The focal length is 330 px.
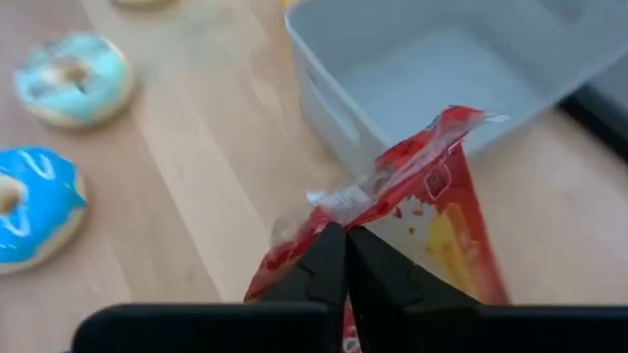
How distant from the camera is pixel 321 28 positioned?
228 mm

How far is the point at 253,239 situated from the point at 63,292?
0.401 feet

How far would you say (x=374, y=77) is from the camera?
280 millimetres

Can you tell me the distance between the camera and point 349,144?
205 millimetres

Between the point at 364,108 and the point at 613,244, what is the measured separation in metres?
0.194

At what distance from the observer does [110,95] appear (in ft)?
0.806

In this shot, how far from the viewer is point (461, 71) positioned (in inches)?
11.16

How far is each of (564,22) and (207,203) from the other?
285mm

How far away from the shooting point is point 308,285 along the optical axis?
64 millimetres

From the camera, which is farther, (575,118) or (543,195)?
(575,118)

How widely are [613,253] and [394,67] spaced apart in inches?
8.09

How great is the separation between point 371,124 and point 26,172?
0.713 feet

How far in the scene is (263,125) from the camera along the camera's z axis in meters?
0.260

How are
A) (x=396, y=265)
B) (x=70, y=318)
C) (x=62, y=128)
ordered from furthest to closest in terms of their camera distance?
(x=62, y=128)
(x=70, y=318)
(x=396, y=265)

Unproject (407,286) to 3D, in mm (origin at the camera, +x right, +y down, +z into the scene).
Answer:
(18, 21, 64)

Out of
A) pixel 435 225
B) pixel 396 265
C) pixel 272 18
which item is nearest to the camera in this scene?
pixel 396 265

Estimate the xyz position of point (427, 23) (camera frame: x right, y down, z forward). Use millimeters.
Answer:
(101, -137, 293)

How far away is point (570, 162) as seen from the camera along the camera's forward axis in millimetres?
247

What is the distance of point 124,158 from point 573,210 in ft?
1.071

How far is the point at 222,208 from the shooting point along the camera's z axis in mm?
228

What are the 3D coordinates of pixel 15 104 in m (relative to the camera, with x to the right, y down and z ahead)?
(-0.247, -0.060, 0.267)

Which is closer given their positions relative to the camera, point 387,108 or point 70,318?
point 70,318

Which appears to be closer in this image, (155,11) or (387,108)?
(387,108)
